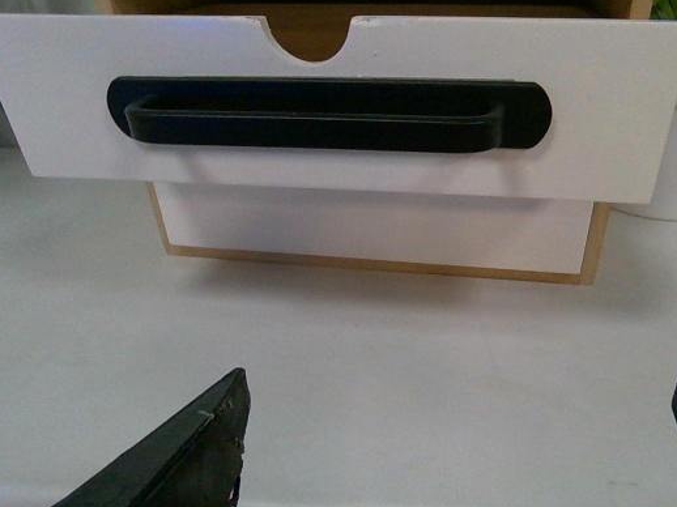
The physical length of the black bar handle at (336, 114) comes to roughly 21 cm.
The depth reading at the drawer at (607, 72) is 22 cm.
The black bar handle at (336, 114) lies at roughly 22 cm from the camera.
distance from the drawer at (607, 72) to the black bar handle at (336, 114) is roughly 12 cm
